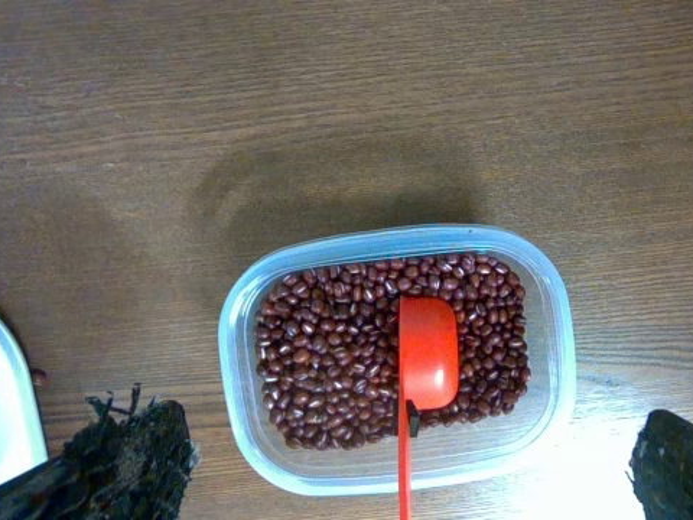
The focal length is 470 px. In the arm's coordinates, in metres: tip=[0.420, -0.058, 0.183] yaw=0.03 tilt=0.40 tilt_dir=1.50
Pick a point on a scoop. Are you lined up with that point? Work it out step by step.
Scoop: at (428, 338)
Spot straight below the gripper: (409, 325)
Offset right in the picture ≈ 0.009 m
Offset up in the picture ≈ -0.007 m
Picture right, in the arm's axes = (cos(yaw), sin(yaw)) = (cos(0.03), sin(0.03)) = (1.000, 0.030)
Picture up, in the arm's axes = (-sin(yaw), cos(yaw)) = (-0.030, 1.000)
Move = offset right · picture right + offset up · picture up = 0.009 · (1.000, 0.030) + (-0.007) · (-0.030, 1.000) = (0.009, -0.007) m
Goal = tip + move = (0.420, -0.058) + (0.009, -0.007) = (0.429, -0.065) m
Length of the move = √(0.009² + (-0.007)²) = 0.011 m
Lined up (within 0.02 m)? 0.011 < 0.02, so yes
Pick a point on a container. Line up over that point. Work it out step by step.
Container: at (462, 452)
Spot straight below the gripper: (409, 325)
Offset right in the picture ≈ 0.026 m
Offset up in the picture ≈ -0.064 m
Picture right, in the arm's axes = (cos(yaw), sin(yaw)) = (cos(0.03), sin(0.03)) = (1.000, 0.030)
Picture up, in the arm's axes = (-sin(yaw), cos(yaw)) = (-0.030, 1.000)
Move = offset right · picture right + offset up · picture up = 0.026 · (1.000, 0.030) + (-0.064) · (-0.030, 1.000) = (0.028, -0.063) m
Goal = tip + move = (0.420, -0.058) + (0.028, -0.063) = (0.448, -0.121) m
Length of the move = √(0.028² + (-0.063)²) = 0.069 m
Lined up already (within 0.02 m)? 0.069 ≥ 0.02, so no
